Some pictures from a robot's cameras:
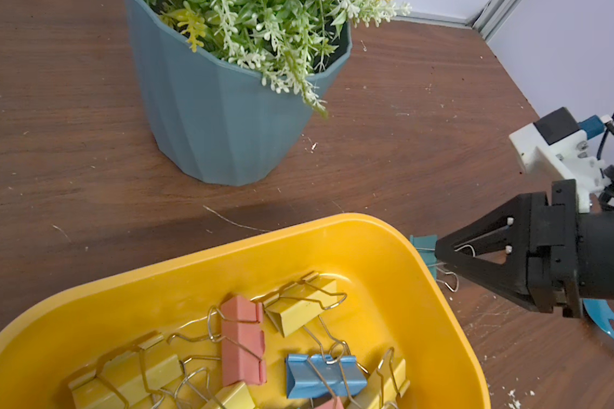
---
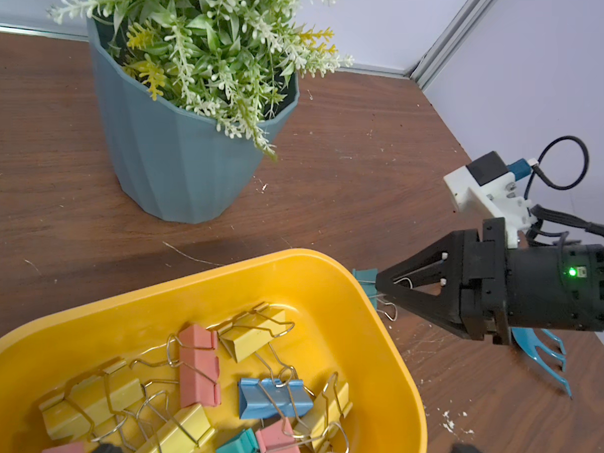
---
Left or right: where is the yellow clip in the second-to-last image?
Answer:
left
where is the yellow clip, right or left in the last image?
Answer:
left
